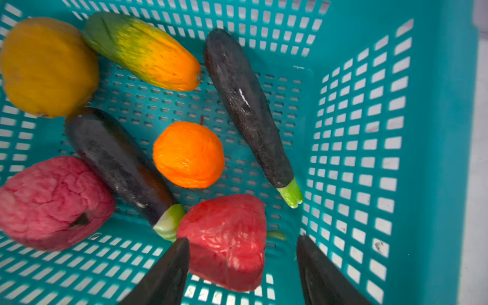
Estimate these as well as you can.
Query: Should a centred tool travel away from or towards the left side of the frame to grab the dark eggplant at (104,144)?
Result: towards
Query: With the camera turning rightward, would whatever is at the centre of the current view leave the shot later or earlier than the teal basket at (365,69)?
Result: earlier
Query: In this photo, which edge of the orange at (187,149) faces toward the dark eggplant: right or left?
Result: left
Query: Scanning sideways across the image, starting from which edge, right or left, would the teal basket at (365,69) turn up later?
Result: left
